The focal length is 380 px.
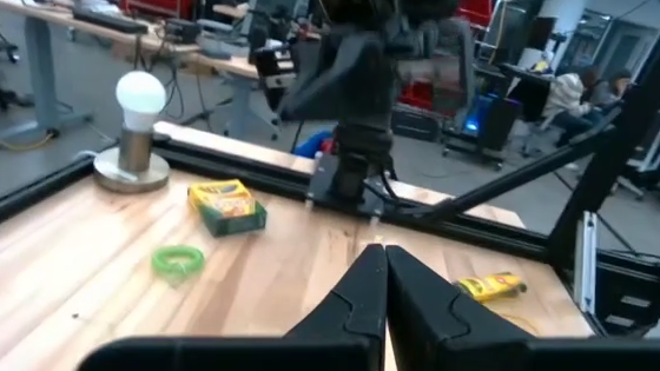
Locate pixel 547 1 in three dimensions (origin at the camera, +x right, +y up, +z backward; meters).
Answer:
(2.235, 1.888, -3.831)

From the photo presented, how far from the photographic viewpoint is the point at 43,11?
1817 mm

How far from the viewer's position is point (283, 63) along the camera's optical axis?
1.049 feet

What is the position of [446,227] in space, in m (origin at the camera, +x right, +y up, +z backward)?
(0.190, -0.069, -0.611)

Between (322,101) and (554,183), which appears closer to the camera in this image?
(322,101)

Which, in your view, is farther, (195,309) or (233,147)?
(233,147)

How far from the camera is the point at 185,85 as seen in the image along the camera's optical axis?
3631 mm

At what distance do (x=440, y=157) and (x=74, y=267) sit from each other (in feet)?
11.694

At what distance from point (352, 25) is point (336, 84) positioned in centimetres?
7.2

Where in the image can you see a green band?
(178, 260)

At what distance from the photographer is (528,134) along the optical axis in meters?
3.877

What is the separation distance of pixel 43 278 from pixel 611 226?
371.7 cm

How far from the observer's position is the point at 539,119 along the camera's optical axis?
3.733 meters

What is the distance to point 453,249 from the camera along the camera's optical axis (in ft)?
1.927

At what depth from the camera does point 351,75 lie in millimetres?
257

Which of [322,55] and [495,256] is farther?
[495,256]

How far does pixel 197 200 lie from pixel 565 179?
4192 millimetres

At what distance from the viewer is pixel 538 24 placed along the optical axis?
3781 mm
